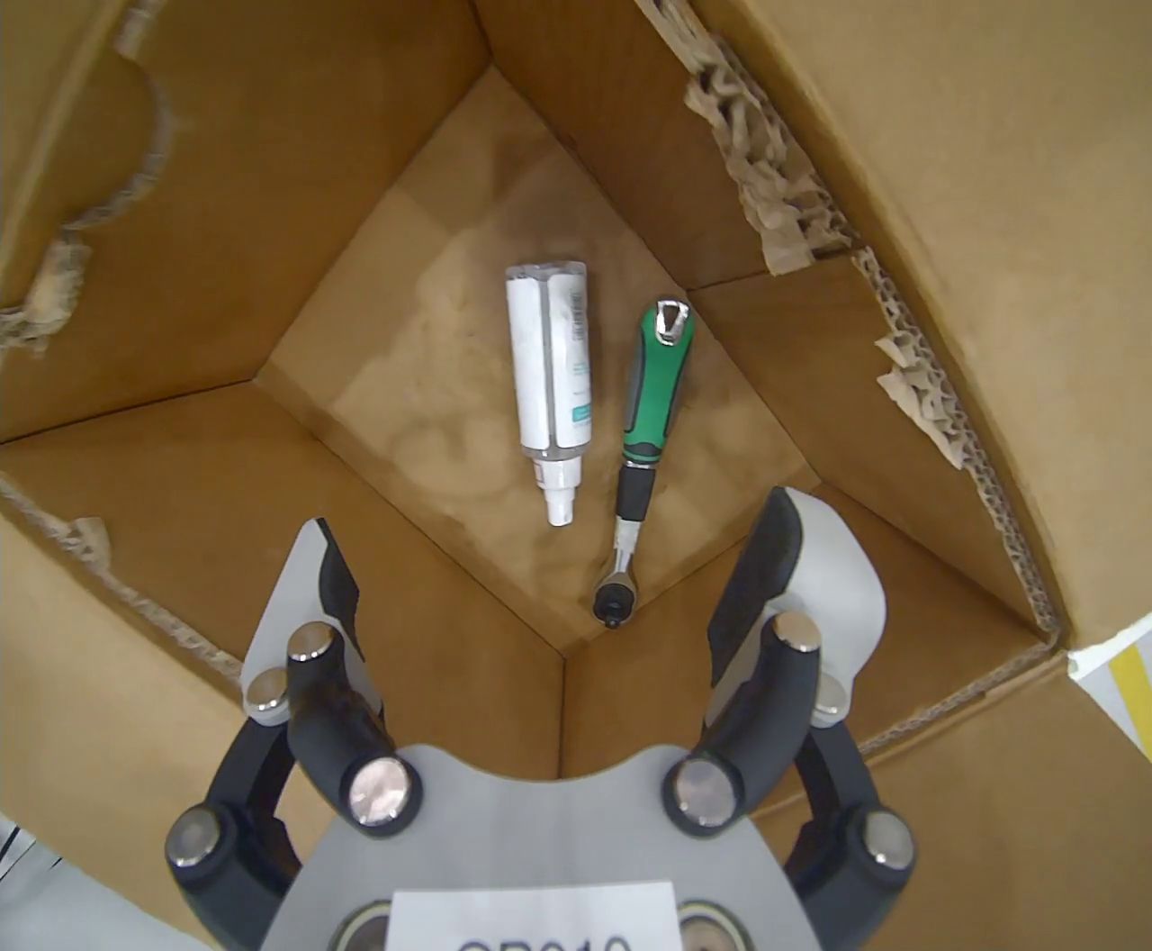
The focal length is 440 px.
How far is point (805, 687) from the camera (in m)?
0.067
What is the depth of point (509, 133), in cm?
21.7
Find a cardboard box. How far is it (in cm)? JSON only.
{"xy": [179, 469], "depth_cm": 18.6}
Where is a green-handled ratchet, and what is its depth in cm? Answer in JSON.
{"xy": [651, 397], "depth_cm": 24.2}
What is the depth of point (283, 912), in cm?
4.6
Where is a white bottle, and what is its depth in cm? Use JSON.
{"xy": [549, 359], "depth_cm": 21.8}
